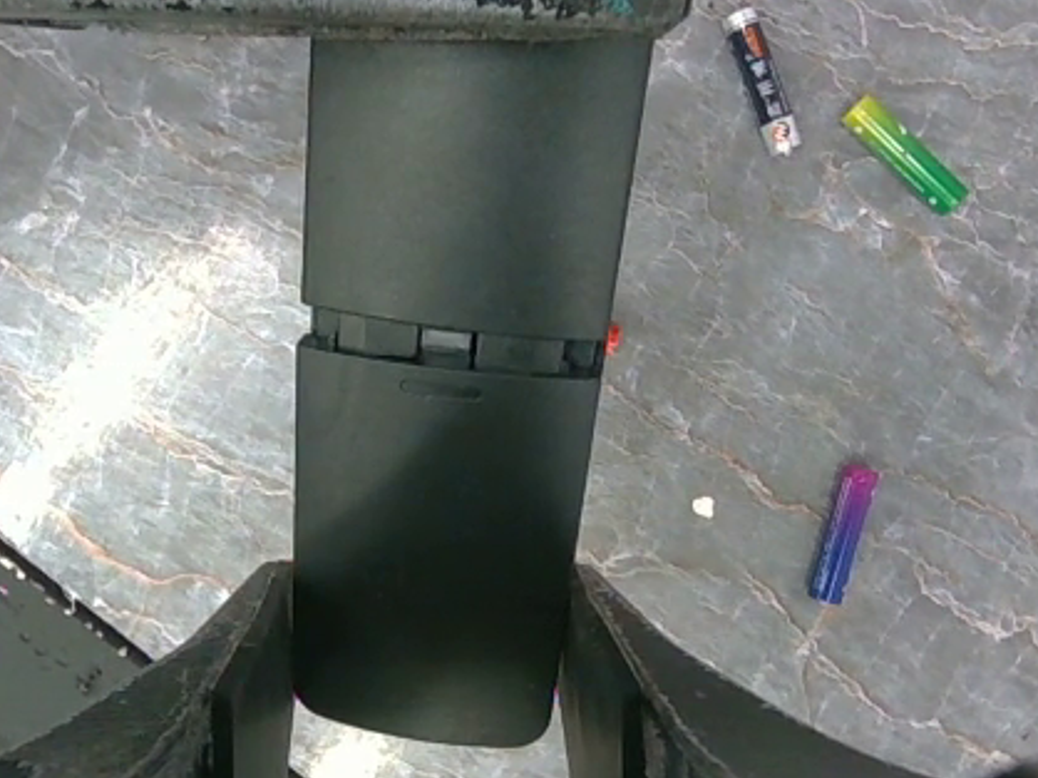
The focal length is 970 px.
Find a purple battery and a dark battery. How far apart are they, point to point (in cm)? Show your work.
Purple battery: pixel (843, 530), depth: about 29.6 cm
Dark battery: pixel (766, 73), depth: about 28.0 cm
Gap across the image: about 13.7 cm
Depth gap = 29.6 - 28.0 = 1.6 cm
Distance = sqrt(gap across the image^2 + depth gap^2) = sqrt(13.7^2 + 1.6^2) = 13.8 cm
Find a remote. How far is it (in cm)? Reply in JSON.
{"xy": [445, 441], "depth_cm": 12.3}
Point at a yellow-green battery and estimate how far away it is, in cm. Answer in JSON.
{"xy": [905, 152], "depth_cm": 28.2}
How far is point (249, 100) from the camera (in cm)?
29.1
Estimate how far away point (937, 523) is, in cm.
30.4
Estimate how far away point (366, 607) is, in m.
0.133
